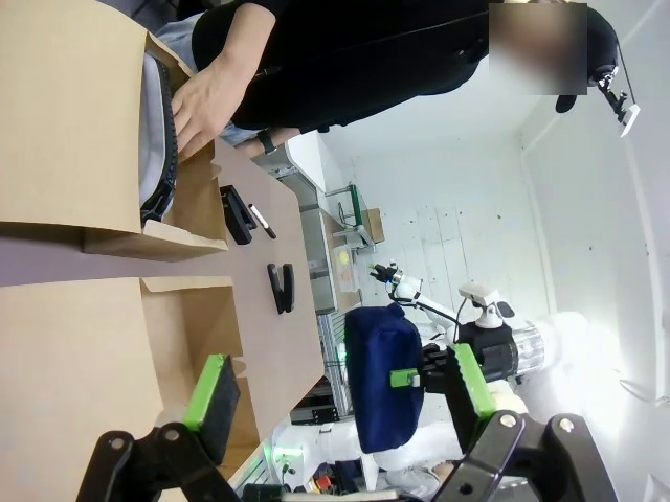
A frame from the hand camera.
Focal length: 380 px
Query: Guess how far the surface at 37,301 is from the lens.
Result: Around 205 millimeters.
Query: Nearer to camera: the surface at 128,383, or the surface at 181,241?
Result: The surface at 128,383.
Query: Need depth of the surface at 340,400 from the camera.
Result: Around 1986 millimeters.
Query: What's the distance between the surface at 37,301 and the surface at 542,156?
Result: Around 3338 millimeters.
